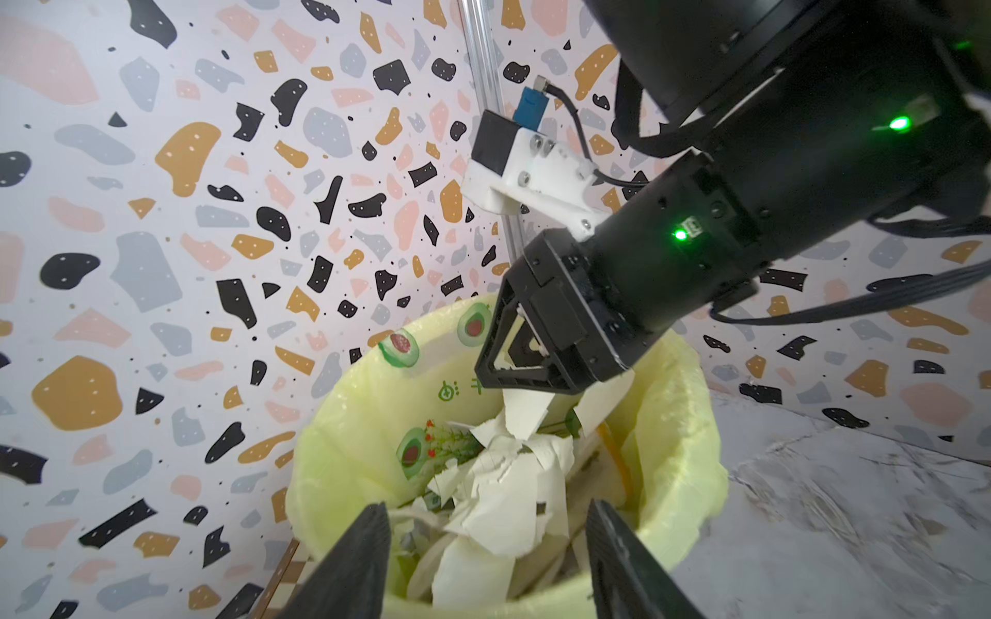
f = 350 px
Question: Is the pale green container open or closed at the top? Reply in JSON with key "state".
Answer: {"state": "open"}

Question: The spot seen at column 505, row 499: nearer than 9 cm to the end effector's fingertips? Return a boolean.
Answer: False

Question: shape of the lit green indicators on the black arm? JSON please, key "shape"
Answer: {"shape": "small round dots"}

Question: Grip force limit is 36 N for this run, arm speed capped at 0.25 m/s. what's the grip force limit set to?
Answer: 36 N

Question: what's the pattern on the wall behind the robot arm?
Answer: It's a terrazzo-style pattern of irregular black, mustard, pink and grey-blue chips on a pale background.

